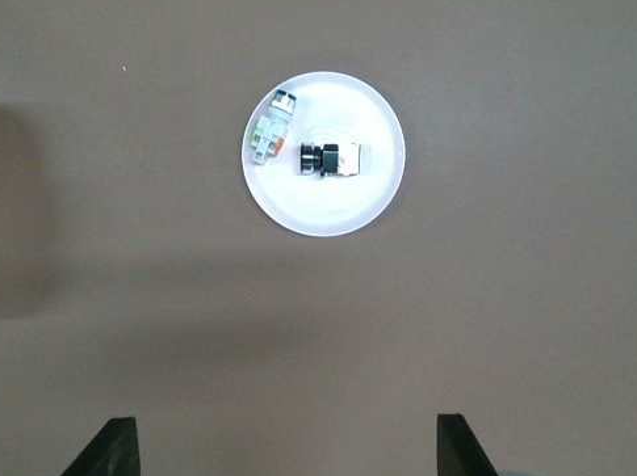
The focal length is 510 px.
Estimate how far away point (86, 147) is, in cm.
59.2
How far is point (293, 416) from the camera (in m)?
0.627
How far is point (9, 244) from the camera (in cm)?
60.7
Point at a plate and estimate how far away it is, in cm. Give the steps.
Position in the image: (351, 206)
Edge pixels: (323, 72), (323, 236)
Size in pixels = 236 - 72 = 164 px
True size: about 18.5 cm
Depth = focal length * true size / size in pixels = 510 * 18.5 / 164 = 57.5 cm
